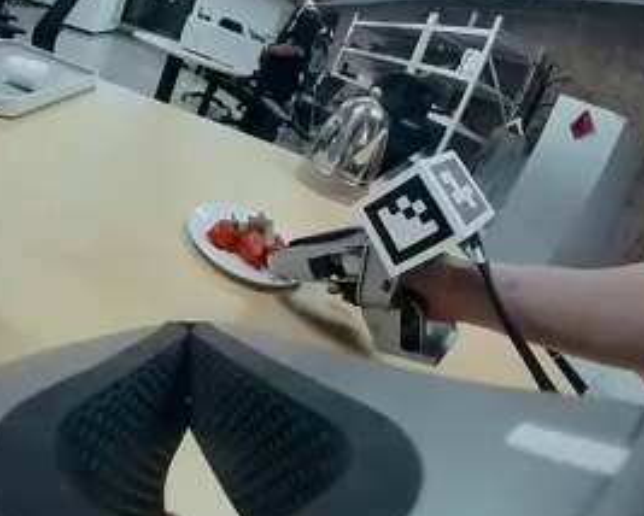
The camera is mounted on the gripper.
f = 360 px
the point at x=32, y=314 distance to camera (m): 0.2
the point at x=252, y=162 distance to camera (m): 0.7
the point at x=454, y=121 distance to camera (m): 3.1
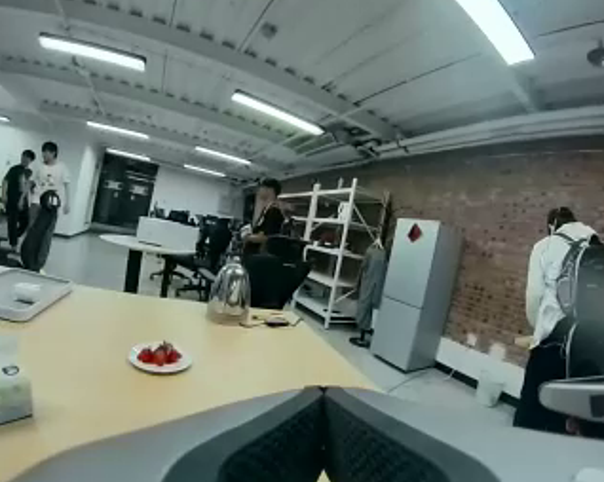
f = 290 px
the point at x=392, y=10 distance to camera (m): 1.7
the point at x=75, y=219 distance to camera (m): 5.0
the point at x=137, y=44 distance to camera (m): 2.4
